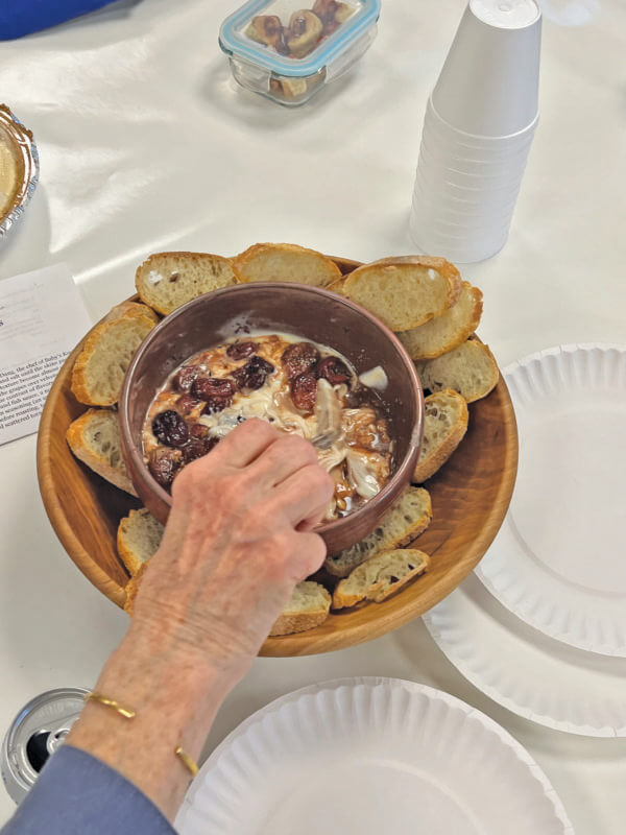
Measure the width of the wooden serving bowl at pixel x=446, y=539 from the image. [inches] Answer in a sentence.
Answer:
I'd estimate 11.7 in.
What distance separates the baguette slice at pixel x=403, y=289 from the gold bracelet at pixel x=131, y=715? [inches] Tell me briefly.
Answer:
Close to 15.0 in.
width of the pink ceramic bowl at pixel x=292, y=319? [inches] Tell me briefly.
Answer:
7.8 in or so.
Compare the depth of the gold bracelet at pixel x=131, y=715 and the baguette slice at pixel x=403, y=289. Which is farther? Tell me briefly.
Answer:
The baguette slice, by depth.
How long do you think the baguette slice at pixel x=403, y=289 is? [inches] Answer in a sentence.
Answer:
That's around 3.5 in.
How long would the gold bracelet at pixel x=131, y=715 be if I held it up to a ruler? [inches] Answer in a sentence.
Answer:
It measures roughly 2.6 in.
